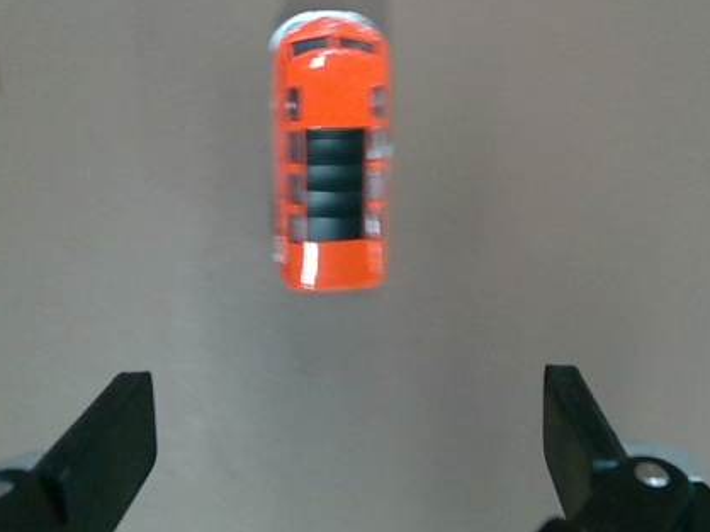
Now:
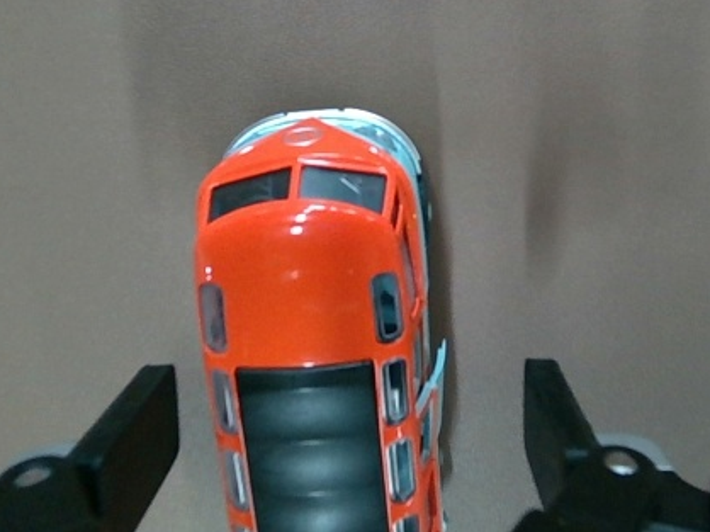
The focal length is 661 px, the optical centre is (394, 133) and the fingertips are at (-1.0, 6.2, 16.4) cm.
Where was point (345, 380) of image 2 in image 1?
[354, 136]
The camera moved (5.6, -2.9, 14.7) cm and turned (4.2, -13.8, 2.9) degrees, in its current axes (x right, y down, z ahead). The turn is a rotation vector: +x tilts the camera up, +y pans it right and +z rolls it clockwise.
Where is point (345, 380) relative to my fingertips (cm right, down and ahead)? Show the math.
Match in image 1: (354, 136)
Lens distortion: small
With the camera's turn undone = (354, 136) rotated by (-4.2, 13.8, -2.9) degrees = (516, 183)
Parallax in y = 183 - 380 = -197 px
Pixels from centre = 183 - 133 = 50 px
Depth = (focal length × move down - pixels from centre × move ahead) / parallax = (661 × (-2.9) - 50 × 14.7) / (-197) = (-1916.9 - 735) / (-197) = -2651.9 / (-197) = 13.5 cm
Right of the camera = (x - centre x) × depth / focal length = (345 - 394) × 13.5 / 661 = -1.0 cm
Down from the camera = (y - centre y) × depth / focal length = (380 - 133) × 13.5 / 661 = 5.0 cm
From the fingertips = (right, down, depth) - fingertips = (-1.0, 5.0, 13.5) - (-1.0, 6.2, 16.4) = (0.0, -1.2, -2.9) cm
Between the fingers? maybe
